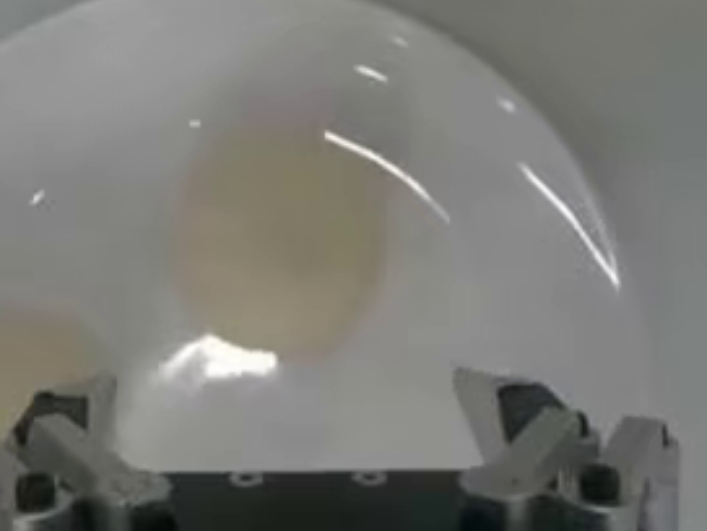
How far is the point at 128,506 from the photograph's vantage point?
0.15m

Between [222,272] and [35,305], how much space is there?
0.221 feet

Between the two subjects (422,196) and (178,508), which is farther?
(422,196)

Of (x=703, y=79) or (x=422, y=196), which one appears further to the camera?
(x=703, y=79)

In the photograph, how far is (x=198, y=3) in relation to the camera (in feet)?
0.90

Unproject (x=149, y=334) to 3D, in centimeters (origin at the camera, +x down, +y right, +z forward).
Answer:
(2.5, -7.4, 30.8)

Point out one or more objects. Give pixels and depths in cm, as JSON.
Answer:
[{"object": "bun", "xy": [279, 238], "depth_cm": 31.6}]

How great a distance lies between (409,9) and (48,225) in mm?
158

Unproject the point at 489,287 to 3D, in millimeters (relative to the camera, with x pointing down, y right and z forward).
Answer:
(8, 50, 337)

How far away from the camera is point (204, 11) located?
0.28 meters

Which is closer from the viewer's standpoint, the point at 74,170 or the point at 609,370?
the point at 74,170

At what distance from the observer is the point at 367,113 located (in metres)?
0.31

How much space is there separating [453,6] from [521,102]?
46 millimetres

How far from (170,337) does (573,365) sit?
0.514 feet

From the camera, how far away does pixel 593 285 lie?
35.1 cm

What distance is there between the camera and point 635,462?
171 millimetres

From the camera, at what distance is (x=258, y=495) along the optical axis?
0.16m

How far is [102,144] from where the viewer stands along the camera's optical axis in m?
0.29
